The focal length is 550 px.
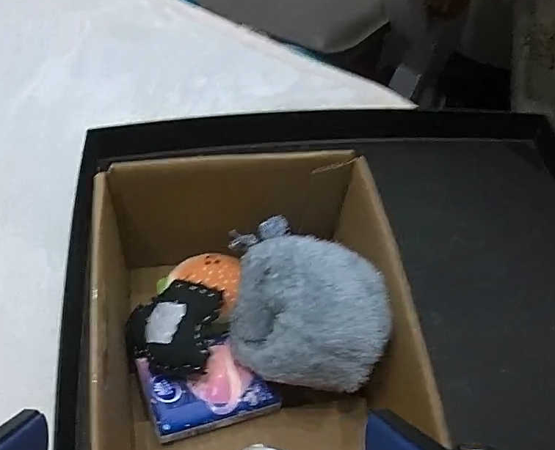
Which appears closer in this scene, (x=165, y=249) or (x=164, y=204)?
(x=164, y=204)

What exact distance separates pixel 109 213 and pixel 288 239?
10.1 centimetres

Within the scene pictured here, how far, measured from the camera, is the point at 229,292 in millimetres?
308

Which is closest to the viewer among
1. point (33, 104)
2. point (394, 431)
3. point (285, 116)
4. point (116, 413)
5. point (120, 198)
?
point (394, 431)

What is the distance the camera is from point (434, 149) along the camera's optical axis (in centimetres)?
46.0

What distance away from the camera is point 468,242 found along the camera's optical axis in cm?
40.0

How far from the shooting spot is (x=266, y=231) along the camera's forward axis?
318 mm

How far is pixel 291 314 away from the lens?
0.251 metres

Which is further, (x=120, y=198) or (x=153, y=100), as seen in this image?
(x=153, y=100)

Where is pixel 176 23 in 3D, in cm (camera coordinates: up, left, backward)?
(22.3, 10.5, -56.5)

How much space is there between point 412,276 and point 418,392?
0.148 metres

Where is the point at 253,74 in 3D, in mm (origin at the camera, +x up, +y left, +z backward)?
(145, 20, -511)

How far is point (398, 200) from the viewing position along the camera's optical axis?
16.55 inches

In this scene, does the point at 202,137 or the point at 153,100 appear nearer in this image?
the point at 202,137

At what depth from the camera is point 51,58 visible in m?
0.530

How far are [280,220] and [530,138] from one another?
0.970 feet

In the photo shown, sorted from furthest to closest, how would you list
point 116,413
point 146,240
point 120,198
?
1. point 146,240
2. point 120,198
3. point 116,413

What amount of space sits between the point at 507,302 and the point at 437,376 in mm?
85

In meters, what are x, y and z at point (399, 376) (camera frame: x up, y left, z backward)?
(-0.074, -0.062, -0.260)

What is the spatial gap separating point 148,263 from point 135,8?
0.372 metres

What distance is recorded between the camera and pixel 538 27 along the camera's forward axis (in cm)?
65.4

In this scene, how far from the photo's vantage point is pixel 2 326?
0.331 m

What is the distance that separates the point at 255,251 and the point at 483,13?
79.1 centimetres
